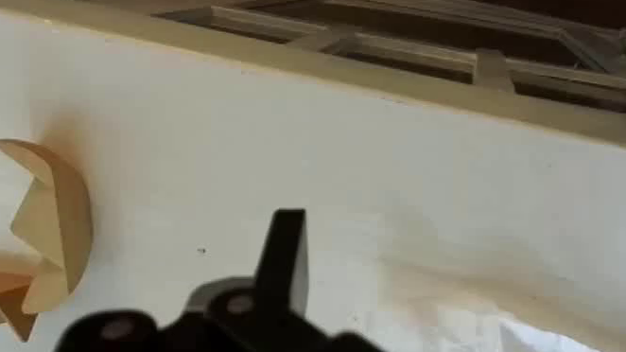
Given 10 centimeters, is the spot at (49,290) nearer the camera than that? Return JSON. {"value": false}
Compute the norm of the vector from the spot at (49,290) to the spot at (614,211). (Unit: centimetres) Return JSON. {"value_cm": 22.7}
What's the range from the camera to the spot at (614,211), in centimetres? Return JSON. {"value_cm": 25.2}
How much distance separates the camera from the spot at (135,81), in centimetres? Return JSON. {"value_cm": 28.2}
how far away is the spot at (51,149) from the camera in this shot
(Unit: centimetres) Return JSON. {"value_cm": 30.0}
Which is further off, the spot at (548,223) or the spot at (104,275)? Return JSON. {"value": "spot at (104,275)"}
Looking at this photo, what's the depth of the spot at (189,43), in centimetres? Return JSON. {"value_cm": 27.9}
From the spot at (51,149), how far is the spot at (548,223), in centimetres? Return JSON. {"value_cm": 20.5}
